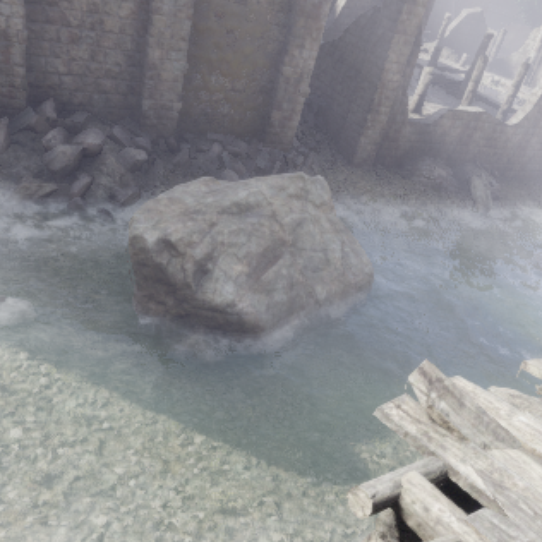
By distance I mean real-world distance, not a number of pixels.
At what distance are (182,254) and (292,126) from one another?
11.6 m

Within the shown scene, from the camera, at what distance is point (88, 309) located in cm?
1435

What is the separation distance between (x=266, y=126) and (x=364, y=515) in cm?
1966

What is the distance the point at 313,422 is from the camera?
13074 mm

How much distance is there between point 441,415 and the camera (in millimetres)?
5725

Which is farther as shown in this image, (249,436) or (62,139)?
(62,139)

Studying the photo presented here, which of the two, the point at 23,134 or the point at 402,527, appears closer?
the point at 402,527

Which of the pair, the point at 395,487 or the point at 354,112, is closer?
the point at 395,487

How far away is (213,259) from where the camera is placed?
1370cm

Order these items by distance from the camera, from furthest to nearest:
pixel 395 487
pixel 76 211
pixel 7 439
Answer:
1. pixel 76 211
2. pixel 7 439
3. pixel 395 487

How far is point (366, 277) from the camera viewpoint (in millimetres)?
18083

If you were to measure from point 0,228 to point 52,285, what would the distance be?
2.58 meters

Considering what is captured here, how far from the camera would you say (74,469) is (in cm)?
1029

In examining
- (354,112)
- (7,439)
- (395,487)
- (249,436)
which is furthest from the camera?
(354,112)

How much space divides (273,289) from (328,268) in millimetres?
2777

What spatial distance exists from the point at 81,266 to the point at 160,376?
455 centimetres

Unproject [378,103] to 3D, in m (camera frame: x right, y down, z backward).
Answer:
(4.77, -7.16, -24.99)

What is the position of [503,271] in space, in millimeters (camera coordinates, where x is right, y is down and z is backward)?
(10319, 130, -24004)

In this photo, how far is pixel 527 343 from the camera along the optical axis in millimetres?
19391

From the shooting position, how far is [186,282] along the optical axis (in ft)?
43.4

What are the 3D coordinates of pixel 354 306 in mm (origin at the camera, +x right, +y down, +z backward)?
(2739, 1216, -17729)

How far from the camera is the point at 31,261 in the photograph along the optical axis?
1525 cm

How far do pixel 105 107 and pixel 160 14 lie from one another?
3.56 meters
